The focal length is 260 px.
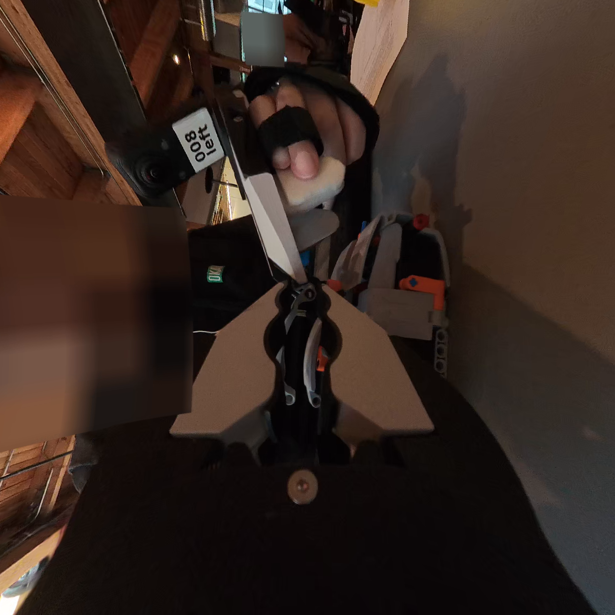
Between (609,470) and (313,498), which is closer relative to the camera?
(313,498)

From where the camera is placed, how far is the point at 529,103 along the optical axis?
11.4 cm

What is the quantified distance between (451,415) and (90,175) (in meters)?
5.164

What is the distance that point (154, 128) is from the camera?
7.20 inches

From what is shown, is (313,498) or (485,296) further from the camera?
(485,296)

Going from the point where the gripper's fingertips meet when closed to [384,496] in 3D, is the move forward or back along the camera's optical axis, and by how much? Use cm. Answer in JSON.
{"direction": "back", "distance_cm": 10.4}

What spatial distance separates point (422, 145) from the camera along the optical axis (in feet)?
0.644

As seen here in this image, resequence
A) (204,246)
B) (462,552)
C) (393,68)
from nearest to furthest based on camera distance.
(462,552) < (393,68) < (204,246)

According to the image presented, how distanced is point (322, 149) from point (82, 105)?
13.422ft

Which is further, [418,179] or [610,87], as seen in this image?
[418,179]

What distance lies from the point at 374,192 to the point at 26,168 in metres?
4.238

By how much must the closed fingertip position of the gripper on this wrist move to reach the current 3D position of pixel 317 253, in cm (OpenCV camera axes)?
(1.9, -8.1, 29.5)

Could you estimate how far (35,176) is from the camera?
2916mm

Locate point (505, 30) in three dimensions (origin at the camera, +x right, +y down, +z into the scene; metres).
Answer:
(0.102, -0.143, 0.133)

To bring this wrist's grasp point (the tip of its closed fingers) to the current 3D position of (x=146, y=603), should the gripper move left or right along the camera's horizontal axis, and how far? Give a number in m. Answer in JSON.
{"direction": "left", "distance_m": 0.022}

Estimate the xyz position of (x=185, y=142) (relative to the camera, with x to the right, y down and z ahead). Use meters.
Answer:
(-0.094, -0.128, 0.199)

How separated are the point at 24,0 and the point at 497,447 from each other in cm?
384.6

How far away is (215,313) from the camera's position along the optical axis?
0.394 metres

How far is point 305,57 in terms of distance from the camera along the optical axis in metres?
2.511

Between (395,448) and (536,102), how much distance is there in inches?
6.02

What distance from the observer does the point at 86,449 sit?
12.57 inches

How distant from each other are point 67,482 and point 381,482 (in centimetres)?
665.1

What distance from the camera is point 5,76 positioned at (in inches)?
96.18

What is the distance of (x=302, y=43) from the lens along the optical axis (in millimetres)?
2482

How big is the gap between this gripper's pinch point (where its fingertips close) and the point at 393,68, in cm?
29.1

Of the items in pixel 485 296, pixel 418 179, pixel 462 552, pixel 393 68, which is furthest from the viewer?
pixel 393 68

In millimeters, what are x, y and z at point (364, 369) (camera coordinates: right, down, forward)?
(18, 19, 81)
